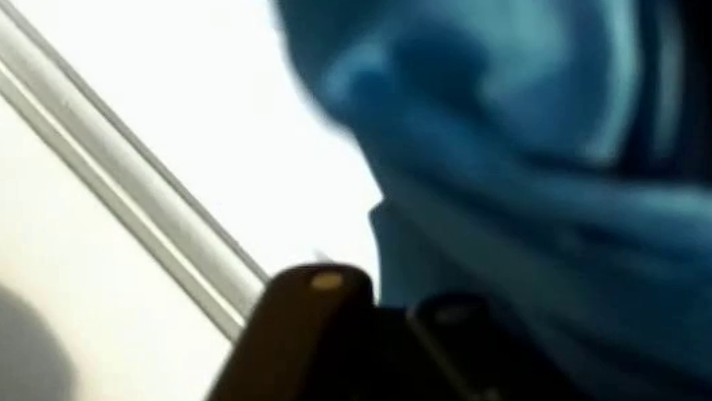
Which has the lower depth value, the spot at pixel 38,139 or the spot at pixel 552,191? Tell me briefly.

The spot at pixel 552,191.

Which has the lower depth value, the spot at pixel 50,170 or the spot at pixel 27,349? Tell me briefly.

The spot at pixel 27,349.

Which has the lower depth value, the spot at pixel 652,207 or the spot at pixel 39,316? Tell me briefly.

The spot at pixel 652,207.

Give the depth of the spot at pixel 110,249 relative to the camera. Tell me briefly.

Roughly 28.9 centimeters from the viewpoint.

How far apart are the spot at pixel 110,249 and the spot at pixel 38,139 in real space, point to point? Tell me briefly.

It's about 4.5 centimeters.

